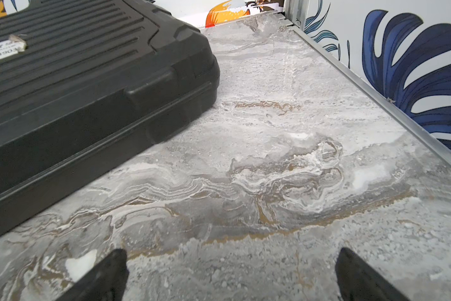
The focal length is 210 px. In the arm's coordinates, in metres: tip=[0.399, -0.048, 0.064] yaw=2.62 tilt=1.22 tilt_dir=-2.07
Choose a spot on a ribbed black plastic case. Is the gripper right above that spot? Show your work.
Ribbed black plastic case: pixel (44, 117)
Where the gripper would land: (238, 288)
Error right in the image ≈ -0.123 m
Error up in the image ≈ 0.075 m
Image right, in the arm's axes = (cos(yaw), sin(yaw)) = (cos(2.62), sin(2.62)) = (-0.867, 0.498)
Image up, in the arm's axes = (-sin(yaw), cos(yaw)) = (-0.498, -0.867)
Move = error right × image right + error up × image up = -0.123 × (-0.867, 0.498) + 0.075 × (-0.498, -0.867) = (0.069, -0.126) m
Target = tip + move = (0.399, -0.048) + (0.069, -0.126) = (0.468, -0.174) m
Length of the move = √(0.069² + (-0.126)²) = 0.144 m
Lined up (within 0.02 m)? 0.144 ≥ 0.02, so no
